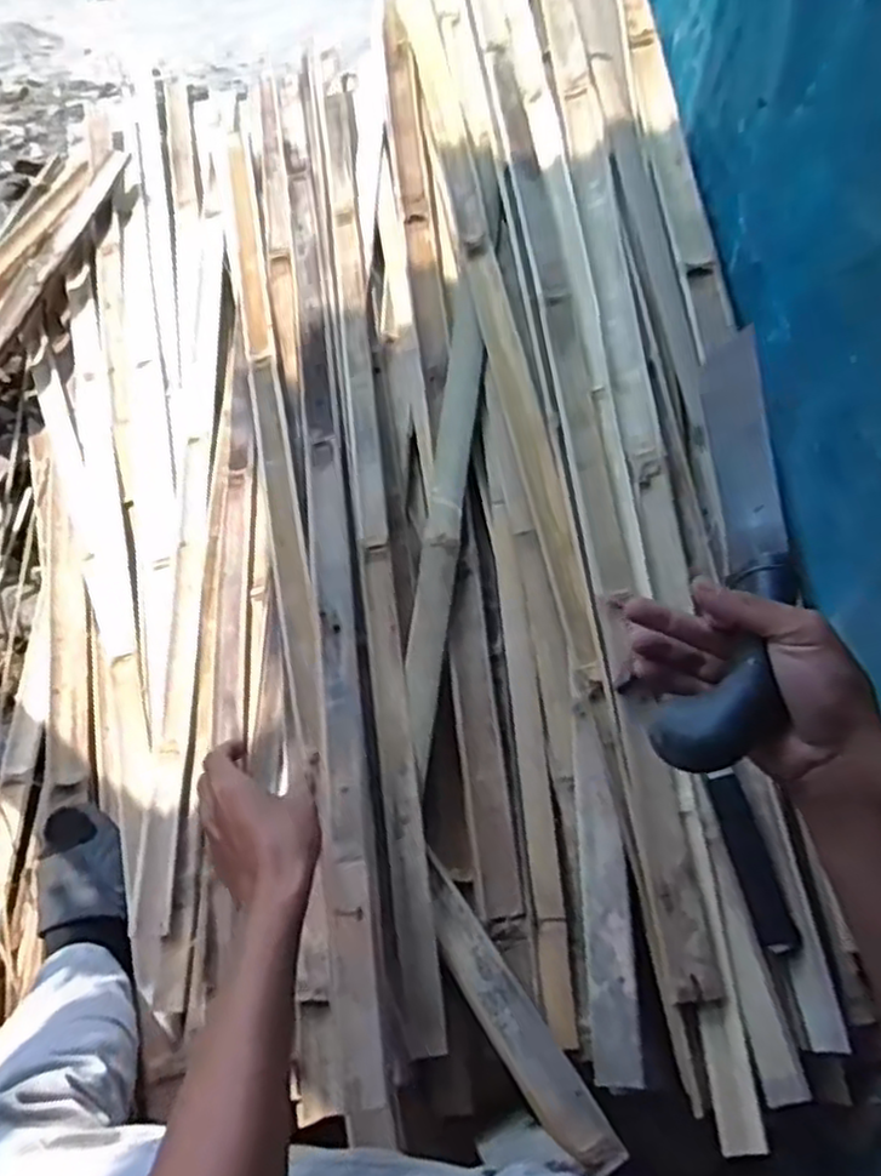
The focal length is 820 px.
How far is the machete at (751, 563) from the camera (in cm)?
52.6
